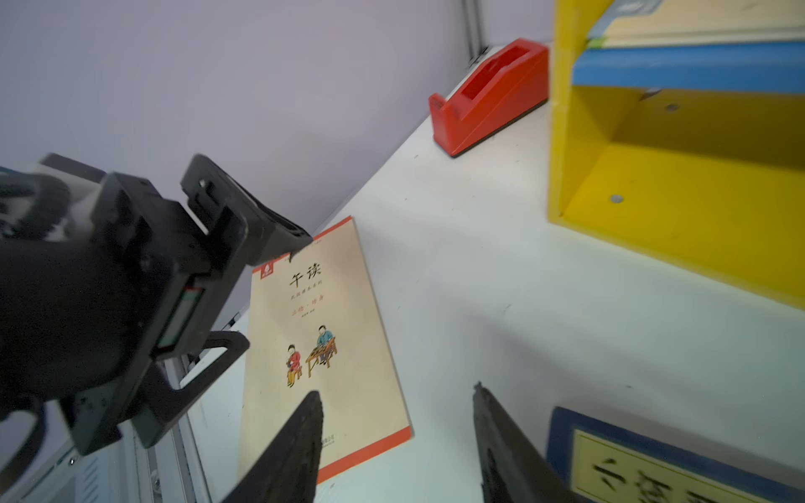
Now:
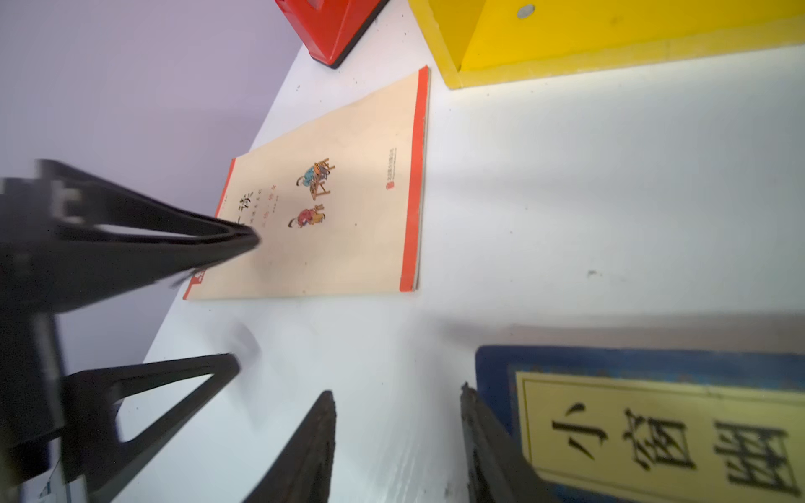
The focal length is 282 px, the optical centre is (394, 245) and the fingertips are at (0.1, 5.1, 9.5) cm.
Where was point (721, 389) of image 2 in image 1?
[695, 475]
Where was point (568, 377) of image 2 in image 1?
[608, 442]
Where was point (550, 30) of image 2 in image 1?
[630, 220]
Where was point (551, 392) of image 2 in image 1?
[595, 447]
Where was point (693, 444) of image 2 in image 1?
[673, 499]
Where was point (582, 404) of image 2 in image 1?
[614, 460]
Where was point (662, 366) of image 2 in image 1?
[667, 453]
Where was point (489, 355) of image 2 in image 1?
[561, 413]
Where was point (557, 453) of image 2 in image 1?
[593, 483]
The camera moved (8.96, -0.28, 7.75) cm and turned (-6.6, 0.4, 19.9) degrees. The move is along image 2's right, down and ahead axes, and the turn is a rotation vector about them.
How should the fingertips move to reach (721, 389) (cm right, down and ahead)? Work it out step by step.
In image 1: (695, 475)
Lens distortion: small, but non-square pixels can throw off triangulation
Depth ~ 7.9 cm
Right of the camera ~ 9.1 cm
Down from the camera ~ 3.8 cm
Offset = (right, down, depth) - fingertips = (9.1, 3.8, 7.9) - (0.1, 5.1, 9.5) = (9.0, -1.3, -1.6) cm
Between the fingers? no
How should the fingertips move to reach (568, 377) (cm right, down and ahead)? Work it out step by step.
In image 1: (608, 442)
Lens distortion: small
With the camera's turn undone = (608, 442) rotated by (6.6, -0.4, -19.9) degrees = (639, 320)
Shift in x = 639 - 568 = 71 px
Pixels from centre = 639 - 394 = 245 px
Depth = (focal length * move right - pixels from centre * move ahead) / shift = (282 * 8.96 - 245 * 7.75) / 71 = (2526.72 - 1898.75) / 71 = 627.97 / 71 = 8.8 cm
Right of the camera ~ 5.5 cm
Down from the camera ~ 3.9 cm
Offset = (right, down, depth) - fingertips = (5.5, 3.9, 8.8) - (0.1, 5.1, 9.5) = (5.4, -1.2, -0.7) cm
Between the fingers? no
